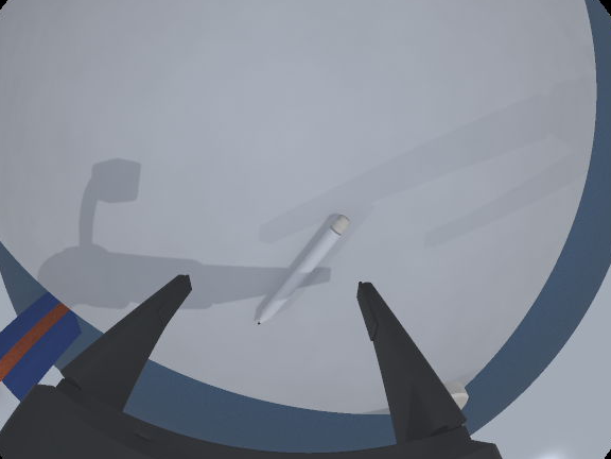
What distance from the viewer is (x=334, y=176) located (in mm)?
119

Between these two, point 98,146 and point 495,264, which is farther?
point 495,264

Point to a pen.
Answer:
(306, 267)

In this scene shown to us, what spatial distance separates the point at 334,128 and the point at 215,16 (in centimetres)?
9.8

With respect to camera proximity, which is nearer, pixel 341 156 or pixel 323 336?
pixel 341 156

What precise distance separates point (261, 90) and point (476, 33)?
0.478ft

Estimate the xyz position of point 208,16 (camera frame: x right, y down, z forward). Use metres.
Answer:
(-0.055, -0.122, 0.086)

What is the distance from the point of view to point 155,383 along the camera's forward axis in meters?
1.59

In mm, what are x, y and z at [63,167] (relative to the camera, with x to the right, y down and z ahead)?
(-197, -52, 112)

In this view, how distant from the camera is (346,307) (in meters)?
0.15

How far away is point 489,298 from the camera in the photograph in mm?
147

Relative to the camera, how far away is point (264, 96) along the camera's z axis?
10.5 cm

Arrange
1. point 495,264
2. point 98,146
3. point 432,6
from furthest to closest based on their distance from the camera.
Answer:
point 495,264
point 98,146
point 432,6

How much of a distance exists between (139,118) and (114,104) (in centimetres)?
2.8

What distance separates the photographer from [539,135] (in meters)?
0.10

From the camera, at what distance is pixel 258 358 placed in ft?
0.54

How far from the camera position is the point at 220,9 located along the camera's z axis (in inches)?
3.34
